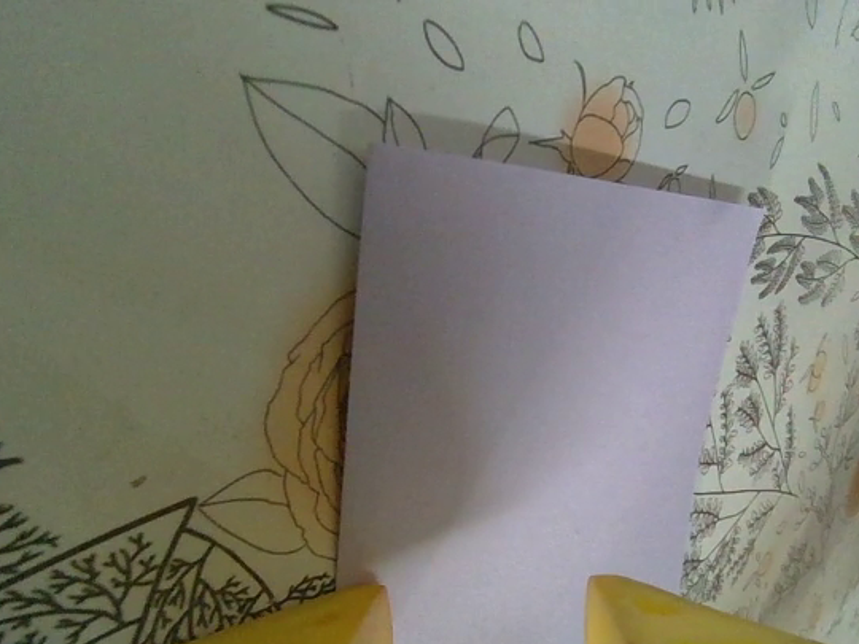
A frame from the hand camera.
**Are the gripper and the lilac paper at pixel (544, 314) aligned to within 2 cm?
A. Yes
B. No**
B

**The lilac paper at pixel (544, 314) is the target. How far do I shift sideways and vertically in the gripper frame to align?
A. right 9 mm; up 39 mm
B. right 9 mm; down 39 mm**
A

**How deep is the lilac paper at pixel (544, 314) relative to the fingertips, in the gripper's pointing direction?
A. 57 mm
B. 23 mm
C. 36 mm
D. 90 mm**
B

